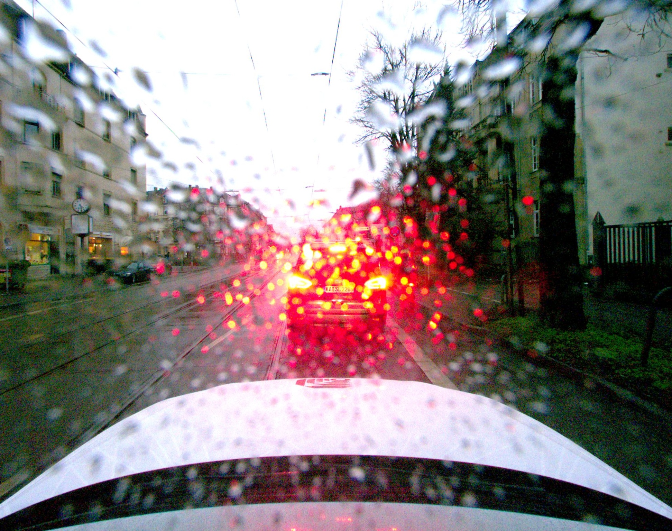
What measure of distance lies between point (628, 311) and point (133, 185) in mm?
40008

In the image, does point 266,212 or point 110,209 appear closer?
point 110,209

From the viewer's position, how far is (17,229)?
19488mm

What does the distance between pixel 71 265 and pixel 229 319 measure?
2486cm

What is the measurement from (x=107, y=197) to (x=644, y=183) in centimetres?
3906

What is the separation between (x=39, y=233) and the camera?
69.3ft

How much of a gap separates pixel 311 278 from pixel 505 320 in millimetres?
3927

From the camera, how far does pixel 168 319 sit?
25.9ft

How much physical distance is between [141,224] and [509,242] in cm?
3855

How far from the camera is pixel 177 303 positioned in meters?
10.3

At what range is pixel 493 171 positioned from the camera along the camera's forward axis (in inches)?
879

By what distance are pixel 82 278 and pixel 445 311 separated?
24618 millimetres

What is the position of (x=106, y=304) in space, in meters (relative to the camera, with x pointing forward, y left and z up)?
(10.96, 7.76, -1.29)

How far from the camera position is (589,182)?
1801 cm

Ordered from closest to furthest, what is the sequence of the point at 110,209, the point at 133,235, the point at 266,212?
the point at 110,209, the point at 133,235, the point at 266,212

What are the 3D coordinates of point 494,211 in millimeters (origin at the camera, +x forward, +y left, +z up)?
(22264, -10208, 3511)

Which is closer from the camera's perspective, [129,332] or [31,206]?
[129,332]

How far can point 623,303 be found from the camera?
8883mm

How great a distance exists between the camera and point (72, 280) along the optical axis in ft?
69.1

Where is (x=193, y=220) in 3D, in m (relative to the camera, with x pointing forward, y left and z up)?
(53.12, 23.39, 7.21)

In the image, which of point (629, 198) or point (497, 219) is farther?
point (497, 219)

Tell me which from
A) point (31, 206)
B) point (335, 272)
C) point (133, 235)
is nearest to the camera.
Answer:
point (335, 272)

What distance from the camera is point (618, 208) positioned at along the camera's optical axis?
717 inches
